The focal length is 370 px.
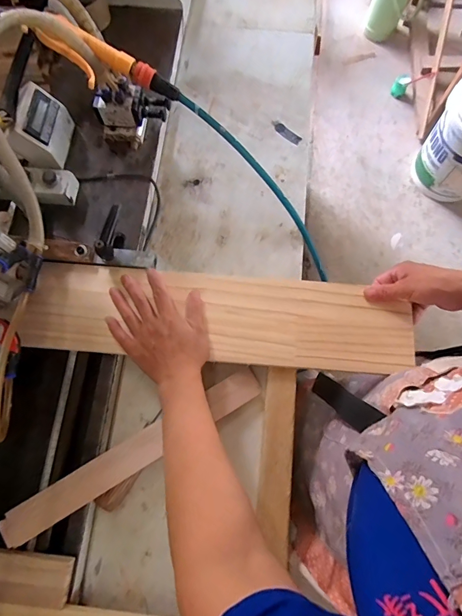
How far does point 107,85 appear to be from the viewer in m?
0.518

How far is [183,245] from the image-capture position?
57.2cm

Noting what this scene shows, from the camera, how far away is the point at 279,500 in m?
0.440

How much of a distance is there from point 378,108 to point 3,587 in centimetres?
191.0

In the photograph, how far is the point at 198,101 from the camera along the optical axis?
2.122ft

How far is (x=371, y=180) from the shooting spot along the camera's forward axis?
1.515 meters

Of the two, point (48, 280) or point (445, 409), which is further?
point (48, 280)

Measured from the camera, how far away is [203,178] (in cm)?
59.8

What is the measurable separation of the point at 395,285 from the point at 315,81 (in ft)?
4.767

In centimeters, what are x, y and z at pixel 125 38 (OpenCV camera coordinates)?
(-19.0, -48.4, 66.5)

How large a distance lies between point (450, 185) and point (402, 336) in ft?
3.790

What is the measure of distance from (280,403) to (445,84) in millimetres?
1823

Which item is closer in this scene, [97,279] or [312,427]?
[97,279]

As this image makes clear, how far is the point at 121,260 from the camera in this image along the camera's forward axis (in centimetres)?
51.5

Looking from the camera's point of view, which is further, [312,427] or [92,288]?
[312,427]

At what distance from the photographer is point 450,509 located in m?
0.193

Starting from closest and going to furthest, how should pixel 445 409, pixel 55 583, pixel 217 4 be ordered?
pixel 445 409 < pixel 55 583 < pixel 217 4

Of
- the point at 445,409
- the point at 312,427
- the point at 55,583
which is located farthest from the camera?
the point at 312,427

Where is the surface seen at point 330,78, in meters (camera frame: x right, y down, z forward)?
(0.433, -1.000, 1.609)

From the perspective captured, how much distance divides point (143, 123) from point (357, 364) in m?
0.473

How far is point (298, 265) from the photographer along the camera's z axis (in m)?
0.560

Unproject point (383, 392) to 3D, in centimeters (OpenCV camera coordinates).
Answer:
(17.3, 9.5, 41.8)

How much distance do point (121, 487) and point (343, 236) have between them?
1229mm
